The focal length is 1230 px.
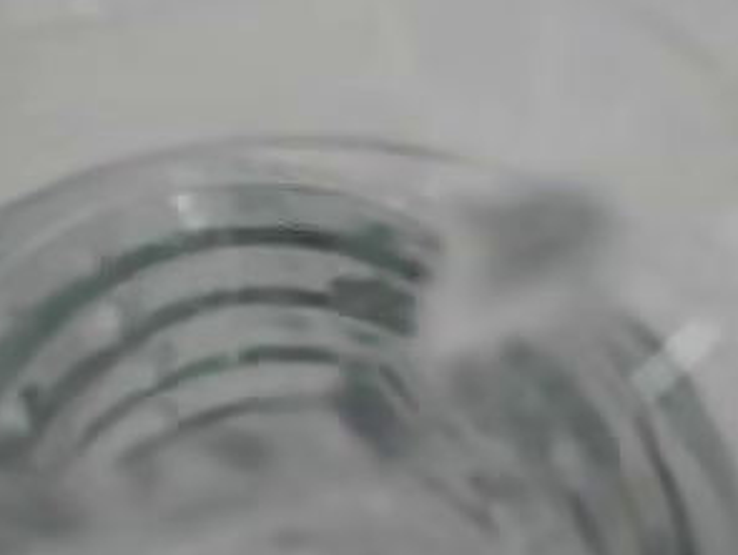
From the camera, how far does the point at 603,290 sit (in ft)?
1.072

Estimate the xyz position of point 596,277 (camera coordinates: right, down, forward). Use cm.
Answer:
(5.9, 0.0, 33.0)

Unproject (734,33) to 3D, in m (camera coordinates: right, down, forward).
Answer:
(0.124, -0.084, 0.432)

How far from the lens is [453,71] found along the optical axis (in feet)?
1.283

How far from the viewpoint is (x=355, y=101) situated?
0.372m

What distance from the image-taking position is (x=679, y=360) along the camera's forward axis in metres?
0.313

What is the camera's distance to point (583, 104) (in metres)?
0.390

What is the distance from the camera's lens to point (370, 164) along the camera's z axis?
0.348 meters

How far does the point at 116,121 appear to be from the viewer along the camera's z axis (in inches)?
13.74

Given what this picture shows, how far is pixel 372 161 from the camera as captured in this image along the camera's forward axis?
34.9 centimetres

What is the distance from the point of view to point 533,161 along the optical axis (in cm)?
36.4

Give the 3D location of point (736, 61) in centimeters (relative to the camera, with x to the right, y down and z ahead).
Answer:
(12.1, -7.2, 42.0)
